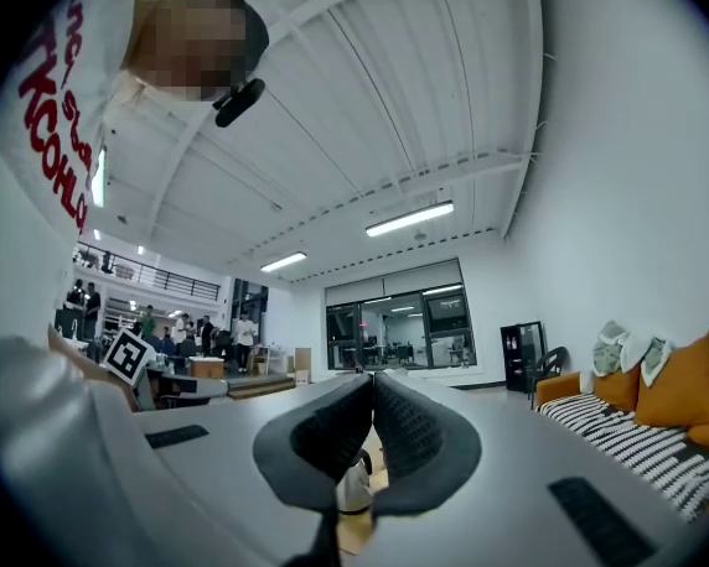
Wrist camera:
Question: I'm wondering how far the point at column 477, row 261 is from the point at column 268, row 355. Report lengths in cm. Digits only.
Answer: 552.4

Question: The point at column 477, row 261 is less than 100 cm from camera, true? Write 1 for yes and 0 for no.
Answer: 0

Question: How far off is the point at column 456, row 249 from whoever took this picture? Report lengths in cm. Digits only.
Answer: 334.5

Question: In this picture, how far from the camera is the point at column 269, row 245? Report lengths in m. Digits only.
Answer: 3.271

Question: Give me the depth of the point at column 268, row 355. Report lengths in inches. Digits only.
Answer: 185.9

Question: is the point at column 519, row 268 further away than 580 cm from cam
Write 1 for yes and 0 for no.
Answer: 0

